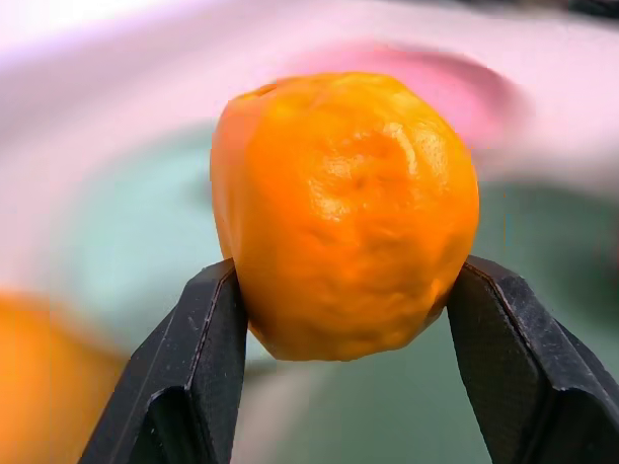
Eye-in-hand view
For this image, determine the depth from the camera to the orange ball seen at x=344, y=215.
I'd say 7.4 centimeters.

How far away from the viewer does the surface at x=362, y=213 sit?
The camera is 7.5 centimeters from the surface at x=362, y=213.

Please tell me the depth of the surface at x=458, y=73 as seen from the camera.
Close to 39.4 centimeters.

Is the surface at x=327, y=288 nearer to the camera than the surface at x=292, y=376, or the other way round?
That would be the surface at x=327, y=288.

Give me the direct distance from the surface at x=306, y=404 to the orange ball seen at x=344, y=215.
About 10.9 centimeters.

